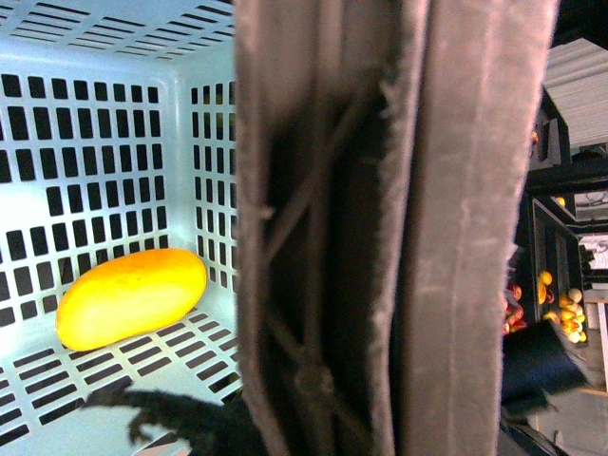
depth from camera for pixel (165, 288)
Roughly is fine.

I'd say 12 in.

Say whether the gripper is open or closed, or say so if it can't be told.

Can't tell from this view

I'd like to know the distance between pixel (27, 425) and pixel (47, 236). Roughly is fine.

I get 5 in.

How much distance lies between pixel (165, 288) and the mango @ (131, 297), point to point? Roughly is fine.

Roughly 1 in.

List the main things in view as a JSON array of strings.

["white slatted crate", "yellow mango-like fruit", "large blurry brown and dark object", "small red and yellow fruits in the background"]

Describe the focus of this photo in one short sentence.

The large dark shape close to the camera is blurry, while the area behind it on the left is sharper.

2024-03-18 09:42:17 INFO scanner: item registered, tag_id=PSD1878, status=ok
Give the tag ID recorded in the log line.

PSD1878

